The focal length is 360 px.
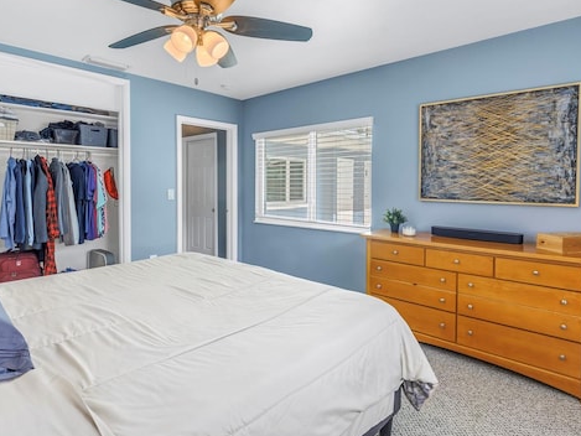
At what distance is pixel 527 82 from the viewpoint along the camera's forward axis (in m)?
2.72

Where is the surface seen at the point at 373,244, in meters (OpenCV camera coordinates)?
(0.72, 0.23, 3.14)

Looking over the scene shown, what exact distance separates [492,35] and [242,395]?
3142 mm

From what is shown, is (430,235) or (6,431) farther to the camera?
(430,235)

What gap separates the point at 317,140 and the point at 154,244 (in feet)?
7.25

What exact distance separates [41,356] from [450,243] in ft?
8.40

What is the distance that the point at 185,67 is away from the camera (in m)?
3.66

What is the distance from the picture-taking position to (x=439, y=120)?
10.4 ft

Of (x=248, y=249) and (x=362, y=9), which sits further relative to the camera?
(x=248, y=249)

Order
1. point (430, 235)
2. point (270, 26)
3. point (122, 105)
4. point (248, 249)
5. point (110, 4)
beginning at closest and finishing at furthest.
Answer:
1. point (270, 26)
2. point (110, 4)
3. point (430, 235)
4. point (122, 105)
5. point (248, 249)

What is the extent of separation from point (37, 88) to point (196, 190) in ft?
8.99

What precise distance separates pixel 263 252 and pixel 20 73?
312 cm

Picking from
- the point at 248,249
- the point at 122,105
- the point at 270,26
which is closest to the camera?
the point at 270,26

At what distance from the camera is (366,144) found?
376cm

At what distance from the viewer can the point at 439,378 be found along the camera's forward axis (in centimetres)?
252

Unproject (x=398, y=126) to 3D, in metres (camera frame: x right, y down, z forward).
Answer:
(1.03, -0.87, 3.46)

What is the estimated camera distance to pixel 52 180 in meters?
3.33

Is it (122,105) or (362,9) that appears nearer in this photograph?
(362,9)

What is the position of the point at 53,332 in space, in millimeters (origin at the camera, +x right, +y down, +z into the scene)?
(-912, 441, 1400)

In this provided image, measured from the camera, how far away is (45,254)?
11.0 feet

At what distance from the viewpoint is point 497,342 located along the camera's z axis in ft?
8.30

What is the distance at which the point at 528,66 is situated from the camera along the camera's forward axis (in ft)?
8.93

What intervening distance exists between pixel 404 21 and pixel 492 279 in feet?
6.33
